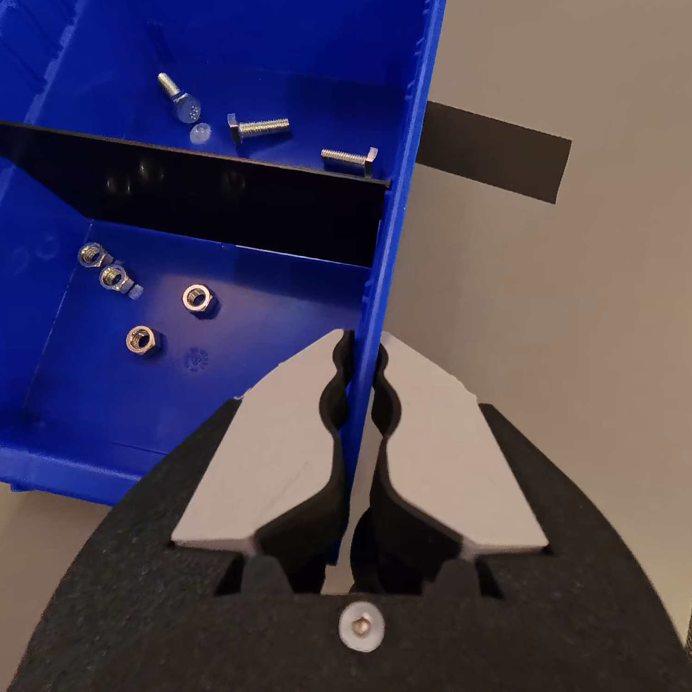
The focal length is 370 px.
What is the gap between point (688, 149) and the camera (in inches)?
9.16

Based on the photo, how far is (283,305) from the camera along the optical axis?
0.732ft

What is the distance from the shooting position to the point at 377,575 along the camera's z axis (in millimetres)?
178

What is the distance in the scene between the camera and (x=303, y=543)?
6.6 centimetres

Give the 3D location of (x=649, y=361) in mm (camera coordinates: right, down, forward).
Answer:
(169, 9, 201)

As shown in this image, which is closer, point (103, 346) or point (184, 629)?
point (184, 629)

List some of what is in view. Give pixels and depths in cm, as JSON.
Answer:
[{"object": "black divider", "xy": [184, 193], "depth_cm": 19.1}]

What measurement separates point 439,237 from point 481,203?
0.115ft

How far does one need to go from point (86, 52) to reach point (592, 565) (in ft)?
1.067

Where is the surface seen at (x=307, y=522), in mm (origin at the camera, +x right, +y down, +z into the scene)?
(-7, 32, 66)

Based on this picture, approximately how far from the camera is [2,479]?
156 mm

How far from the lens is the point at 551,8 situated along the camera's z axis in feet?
0.884

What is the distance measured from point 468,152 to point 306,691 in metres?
0.274

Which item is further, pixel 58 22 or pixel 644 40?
pixel 644 40

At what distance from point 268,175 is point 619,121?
0.233m

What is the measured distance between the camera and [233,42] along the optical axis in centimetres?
25.6

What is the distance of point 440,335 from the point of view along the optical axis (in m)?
0.215

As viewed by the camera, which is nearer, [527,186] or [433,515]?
[433,515]
